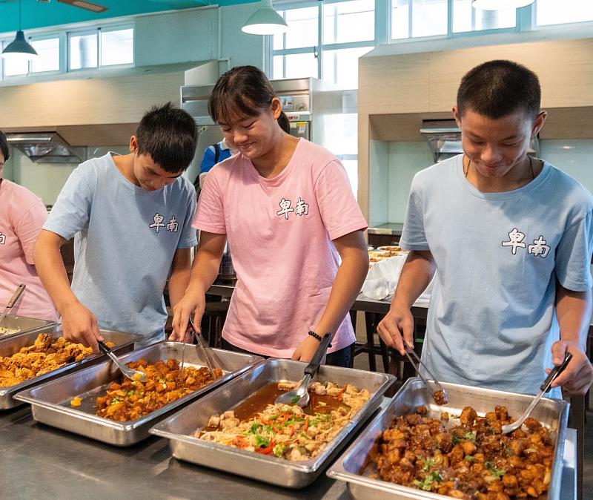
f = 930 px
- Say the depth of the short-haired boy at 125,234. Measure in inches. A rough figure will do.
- 102 in
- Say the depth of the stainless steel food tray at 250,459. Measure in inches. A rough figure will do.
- 68 in
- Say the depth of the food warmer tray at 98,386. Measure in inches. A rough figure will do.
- 86 in
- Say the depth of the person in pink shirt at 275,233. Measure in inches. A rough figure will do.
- 95 in
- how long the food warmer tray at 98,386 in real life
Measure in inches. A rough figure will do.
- 20 in
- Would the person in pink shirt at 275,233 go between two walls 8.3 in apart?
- nope
